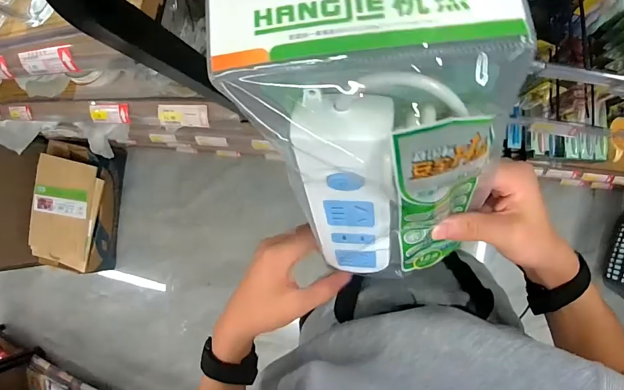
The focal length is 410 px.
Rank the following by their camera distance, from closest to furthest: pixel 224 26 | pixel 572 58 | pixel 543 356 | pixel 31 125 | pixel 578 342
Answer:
1. pixel 224 26
2. pixel 543 356
3. pixel 578 342
4. pixel 572 58
5. pixel 31 125

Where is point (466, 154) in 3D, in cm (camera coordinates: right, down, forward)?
(7.1, -1.9, 17.8)

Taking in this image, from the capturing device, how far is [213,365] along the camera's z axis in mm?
357

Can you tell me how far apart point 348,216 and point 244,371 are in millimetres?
210

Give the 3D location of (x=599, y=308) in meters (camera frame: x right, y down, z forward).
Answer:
(0.259, 0.108, 0.289)

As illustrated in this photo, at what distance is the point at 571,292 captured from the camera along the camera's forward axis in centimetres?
28.4

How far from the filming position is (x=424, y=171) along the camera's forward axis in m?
0.182

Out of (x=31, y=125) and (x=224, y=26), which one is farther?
(x=31, y=125)

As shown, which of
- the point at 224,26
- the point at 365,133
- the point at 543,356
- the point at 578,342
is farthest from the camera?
the point at 578,342

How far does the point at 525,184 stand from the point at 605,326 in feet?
0.603

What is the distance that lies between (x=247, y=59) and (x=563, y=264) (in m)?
0.277

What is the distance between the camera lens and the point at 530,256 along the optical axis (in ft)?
0.832

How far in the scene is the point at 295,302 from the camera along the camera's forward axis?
33.4 centimetres

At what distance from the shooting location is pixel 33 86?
23.53 inches

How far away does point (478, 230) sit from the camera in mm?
260

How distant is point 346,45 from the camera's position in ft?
0.521

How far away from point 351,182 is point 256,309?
170 mm

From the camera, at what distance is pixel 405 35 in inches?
6.04

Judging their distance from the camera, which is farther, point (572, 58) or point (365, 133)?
point (572, 58)

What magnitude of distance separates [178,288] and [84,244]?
1.346ft

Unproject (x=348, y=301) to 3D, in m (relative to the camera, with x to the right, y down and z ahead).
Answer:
(0.042, 0.125, 0.464)

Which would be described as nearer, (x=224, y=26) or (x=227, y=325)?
(x=224, y=26)

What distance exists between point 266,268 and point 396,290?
22.2 centimetres
